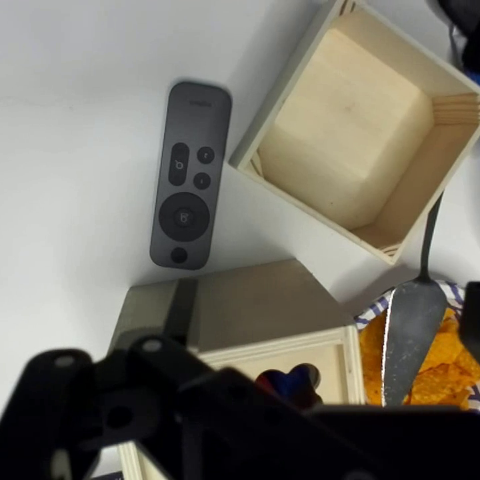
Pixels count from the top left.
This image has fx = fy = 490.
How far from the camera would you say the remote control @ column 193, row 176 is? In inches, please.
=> Depth: 14.6 inches.
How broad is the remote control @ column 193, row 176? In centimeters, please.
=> About 4.7 centimeters across.
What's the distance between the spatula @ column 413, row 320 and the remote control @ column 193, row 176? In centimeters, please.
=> Looks like 20.5 centimeters.
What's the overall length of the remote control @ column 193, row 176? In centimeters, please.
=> I make the remote control @ column 193, row 176 about 14.2 centimeters.
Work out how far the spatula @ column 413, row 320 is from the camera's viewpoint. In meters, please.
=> Close to 0.382 meters.
